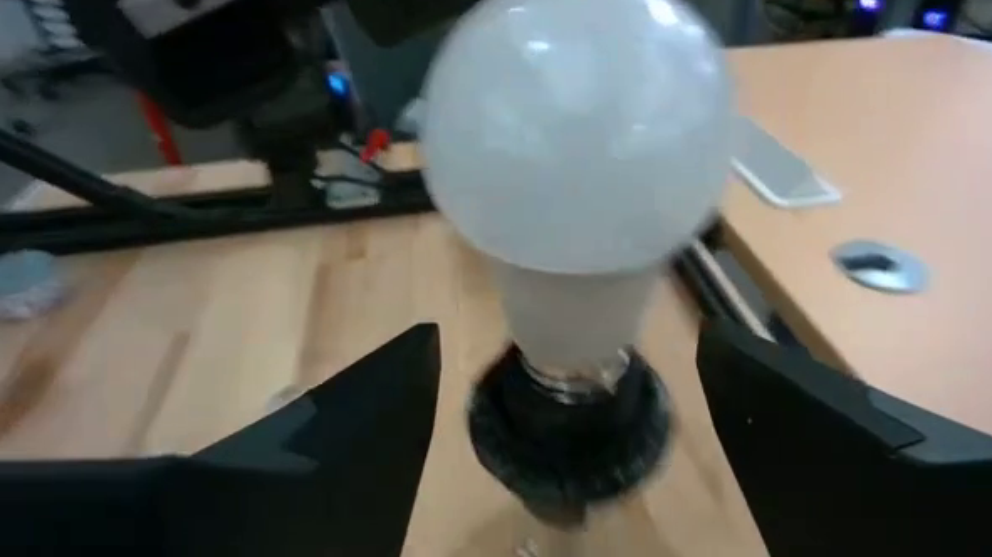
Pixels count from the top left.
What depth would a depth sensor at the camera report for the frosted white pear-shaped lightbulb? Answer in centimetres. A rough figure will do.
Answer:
8
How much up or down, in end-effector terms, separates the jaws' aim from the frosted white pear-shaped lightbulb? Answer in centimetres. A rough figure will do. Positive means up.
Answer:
+4
